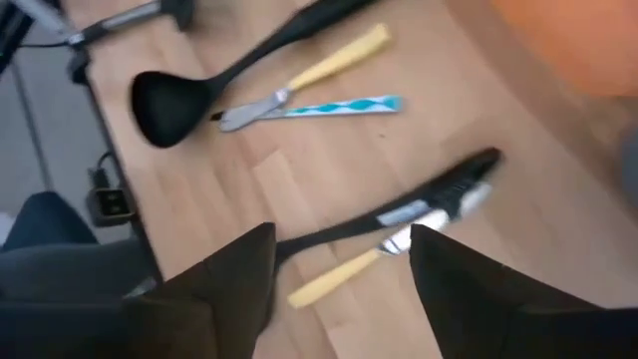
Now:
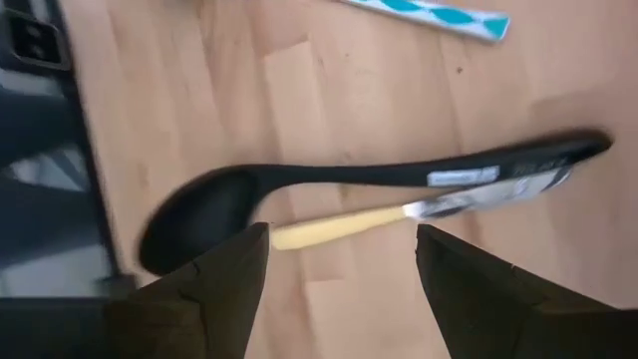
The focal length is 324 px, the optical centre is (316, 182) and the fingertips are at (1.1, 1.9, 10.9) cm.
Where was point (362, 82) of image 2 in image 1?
[320, 165]
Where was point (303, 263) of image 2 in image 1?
[320, 315]
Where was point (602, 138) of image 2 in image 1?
[493, 153]
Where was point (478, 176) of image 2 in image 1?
[414, 209]
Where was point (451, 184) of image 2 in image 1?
[399, 221]
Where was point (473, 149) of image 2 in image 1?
[409, 189]
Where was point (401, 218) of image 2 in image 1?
[379, 257]
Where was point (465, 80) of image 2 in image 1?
[388, 141]
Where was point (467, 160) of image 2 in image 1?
[404, 198]
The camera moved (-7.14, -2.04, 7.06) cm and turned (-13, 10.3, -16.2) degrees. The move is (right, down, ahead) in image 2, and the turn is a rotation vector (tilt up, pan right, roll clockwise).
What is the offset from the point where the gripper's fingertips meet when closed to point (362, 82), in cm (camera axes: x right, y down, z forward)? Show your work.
Same point in image 1: (320, 165)
Lens distortion: small
Without the rotation = (320, 165) rotated by (13, -10.3, 16.2) degrees = (276, 83)
Disparity in x = 276 - 362 = -86 px
Pixels from centre = 276 - 316 = -40 px
Depth = (focal length · move right - pixels from centre · move ahead) / disparity = (324 · (-7.14) - (-40) · 7.06) / (-86) = (-2313.36 - (-282.4)) / (-86) = -2030.96 / (-86) = 23.6 cm
Right of the camera = (x - centre x) · depth / focal length = (362 - 316) · 23.6 / 324 = 3.4 cm
Down from the camera = (y - centre y) · depth / focal length = (82 - 182) · 23.6 / 324 = -7.3 cm
Offset = (right, down, depth) - fingertips = (3.4, -7.3, 23.6) - (1.1, 1.9, 10.9) = (2.3, -9.2, 12.7) cm
Between the fingers? no
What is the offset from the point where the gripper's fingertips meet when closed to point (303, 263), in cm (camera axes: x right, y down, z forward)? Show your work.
Same point in image 1: (320, 315)
Lens distortion: small
Without the rotation = (320, 315) rotated by (13, -10.3, 16.2) degrees = (237, 226)
Disparity in x = 237 - 303 = -66 px
Pixels from centre = 237 - 316 = -79 px
Depth = (focal length · move right - pixels from centre · move ahead) / disparity = (324 · (-7.14) - (-79) · 7.06) / (-66) = (-2313.36 - (-557.74)) / (-66) = -1755.62 / (-66) = 26.6 cm
Right of the camera = (x - centre x) · depth / focal length = (303 - 316) · 26.6 / 324 = -1.1 cm
Down from the camera = (y - centre y) · depth / focal length = (263 - 182) · 26.6 / 324 = 6.6 cm
Offset = (right, down, depth) - fingertips = (-1.1, 6.6, 26.6) - (1.1, 1.9, 10.9) = (-2.2, 4.7, 15.7) cm
Between the fingers? no
